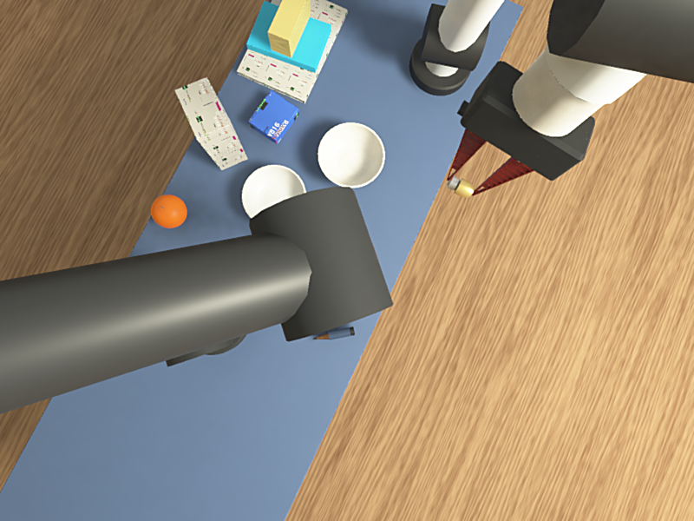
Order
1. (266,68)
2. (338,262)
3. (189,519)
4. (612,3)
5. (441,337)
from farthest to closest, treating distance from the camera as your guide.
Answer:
(441,337)
(266,68)
(189,519)
(338,262)
(612,3)

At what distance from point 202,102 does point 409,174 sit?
43.7cm

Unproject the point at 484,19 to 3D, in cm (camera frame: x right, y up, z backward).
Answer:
(22.3, 39.0, -68.4)

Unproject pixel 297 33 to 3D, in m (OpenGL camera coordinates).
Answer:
(-0.103, 0.467, -0.869)

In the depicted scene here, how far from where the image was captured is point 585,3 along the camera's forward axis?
0.946 ft

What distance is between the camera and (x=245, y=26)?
70.60 inches

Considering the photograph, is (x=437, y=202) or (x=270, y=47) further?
(x=437, y=202)

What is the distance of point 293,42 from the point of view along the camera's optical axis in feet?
2.852

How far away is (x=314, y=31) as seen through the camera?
2.967 ft

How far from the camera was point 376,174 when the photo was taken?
86.6 cm

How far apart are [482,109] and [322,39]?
2.034 ft

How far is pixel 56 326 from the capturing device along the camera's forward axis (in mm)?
259

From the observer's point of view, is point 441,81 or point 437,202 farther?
point 437,202

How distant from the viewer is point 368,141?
0.896m

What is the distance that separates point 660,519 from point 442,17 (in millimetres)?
2017

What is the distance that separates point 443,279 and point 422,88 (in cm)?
94.5

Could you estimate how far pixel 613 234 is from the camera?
5.812 feet
